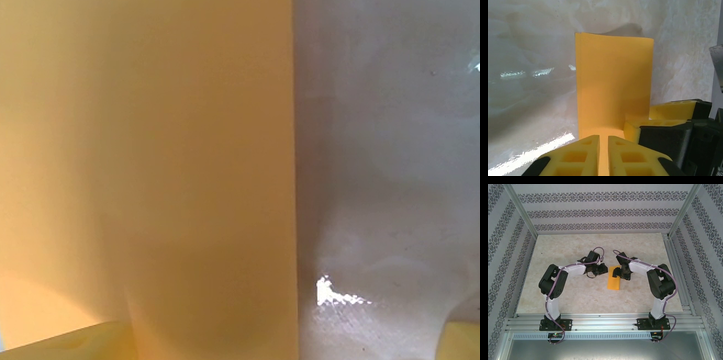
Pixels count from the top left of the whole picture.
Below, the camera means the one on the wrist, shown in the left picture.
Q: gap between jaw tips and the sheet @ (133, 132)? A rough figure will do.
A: 5 cm
